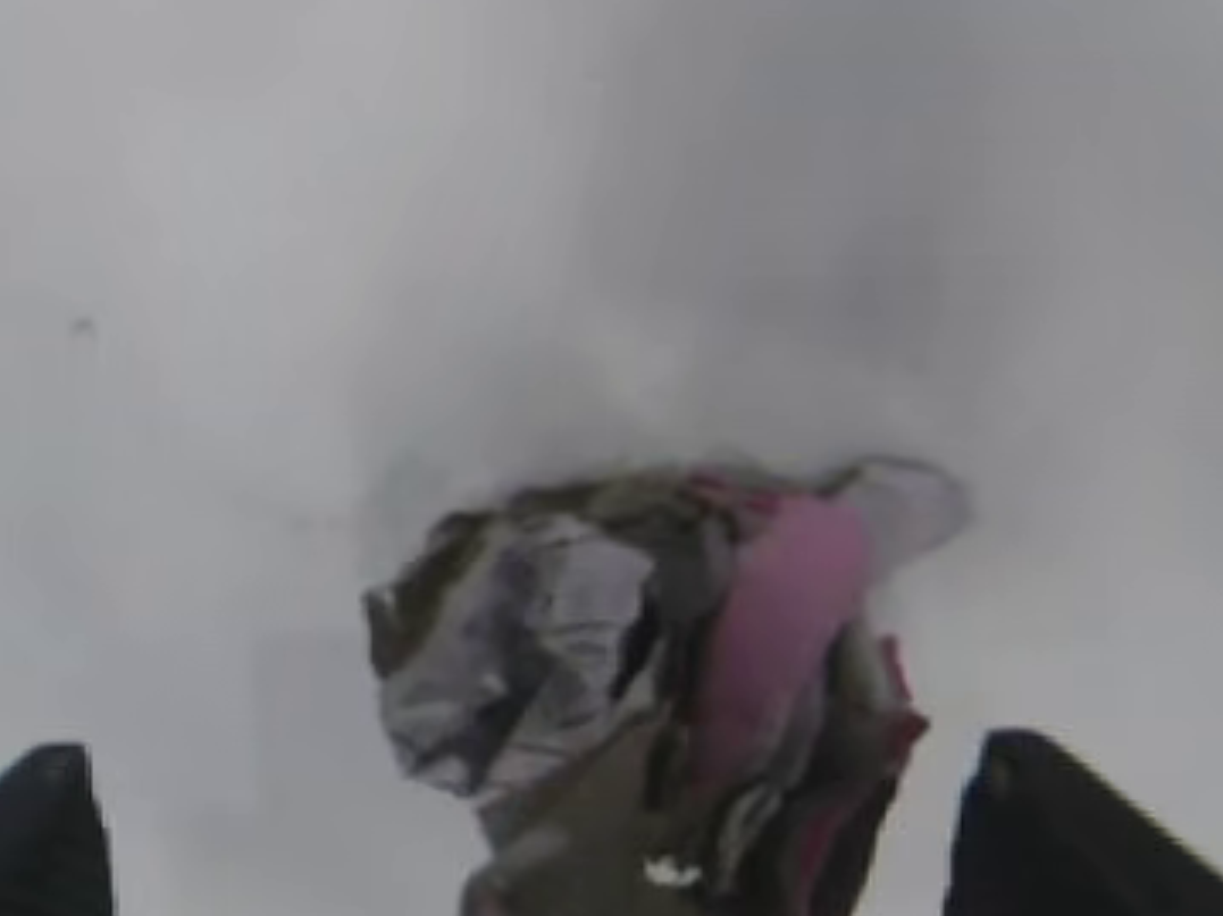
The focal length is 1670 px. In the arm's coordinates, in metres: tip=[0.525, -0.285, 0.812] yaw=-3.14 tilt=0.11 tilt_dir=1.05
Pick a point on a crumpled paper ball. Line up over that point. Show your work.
Crumpled paper ball: at (666, 727)
Where the gripper would land: (520, 788)
Gap right in the picture ≈ 0.010 m
Gap up in the picture ≈ 0.006 m
Picture right, in the arm's axes = (cos(yaw), sin(yaw)) = (cos(-3.14), sin(-3.14)) = (-1.000, -0.002)
Picture up, in the arm's axes = (-sin(yaw), cos(yaw)) = (0.002, -1.000)
Move = gap right · picture right + gap up · picture up = 0.010 · (-1.000, -0.002) + 0.006 · (0.002, -1.000) = (-0.010, -0.006) m
Goal = tip + move = (0.525, -0.285) + (-0.010, -0.006) = (0.515, -0.291) m
Length of the move = √((-0.010)² + (-0.006)²) = 0.012 m
Lined up before the move (within 0.02 m)? 0.012 < 0.02, so yes
